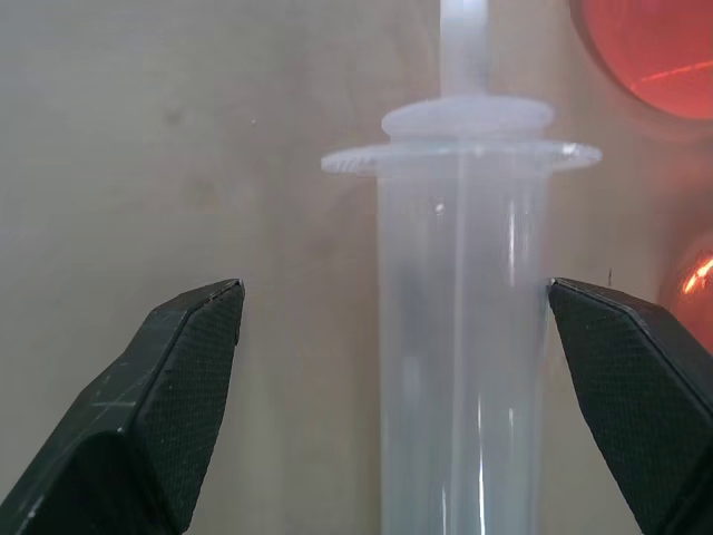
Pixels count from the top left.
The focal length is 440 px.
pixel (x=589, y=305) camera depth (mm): 83
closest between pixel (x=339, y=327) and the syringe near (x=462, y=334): syringe near (x=462, y=334)
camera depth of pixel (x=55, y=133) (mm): 98
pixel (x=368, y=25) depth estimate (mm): 111
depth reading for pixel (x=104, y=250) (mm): 102
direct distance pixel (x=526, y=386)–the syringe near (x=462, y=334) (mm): 28
